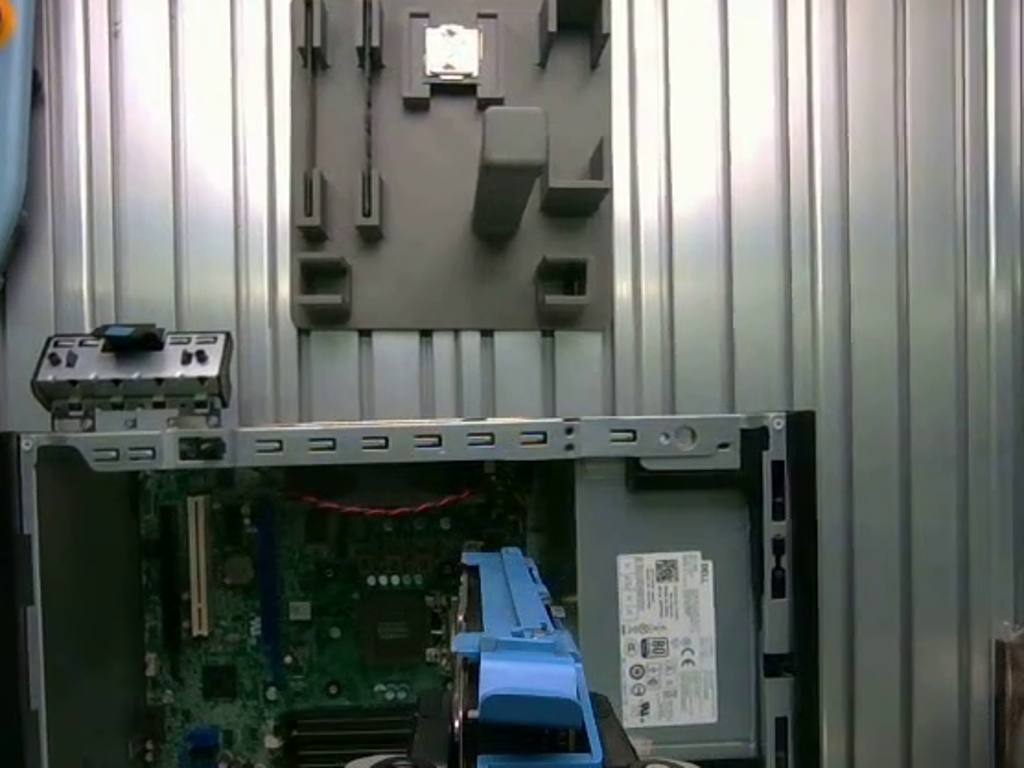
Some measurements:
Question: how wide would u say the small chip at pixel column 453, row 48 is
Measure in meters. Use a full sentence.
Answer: The estimated width of the small chip at pixel column 453, row 48 is 0.03 meters.

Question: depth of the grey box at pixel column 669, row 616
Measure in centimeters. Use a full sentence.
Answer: The grey box at pixel column 669, row 616 sits 32 centimeters from the camera.

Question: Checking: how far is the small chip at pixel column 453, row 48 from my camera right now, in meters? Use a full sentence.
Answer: The camera is separated from the small chip at pixel column 453, row 48 by 0.45 meters.

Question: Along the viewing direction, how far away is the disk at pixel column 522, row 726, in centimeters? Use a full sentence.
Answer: The disk at pixel column 522, row 726 sits 12 centimeters from the camera.

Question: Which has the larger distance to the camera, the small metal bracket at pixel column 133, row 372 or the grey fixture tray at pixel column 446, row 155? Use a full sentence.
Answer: Measured from the camera, the farther of the small metal bracket at pixel column 133, row 372 and the grey fixture tray at pixel column 446, row 155 is the grey fixture tray.

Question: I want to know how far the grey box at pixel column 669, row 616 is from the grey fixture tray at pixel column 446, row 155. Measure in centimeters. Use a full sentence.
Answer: The estimated distance from the grey fixture tray at pixel column 446, row 155 to the grey box at pixel column 669, row 616 is 31 centimeters.

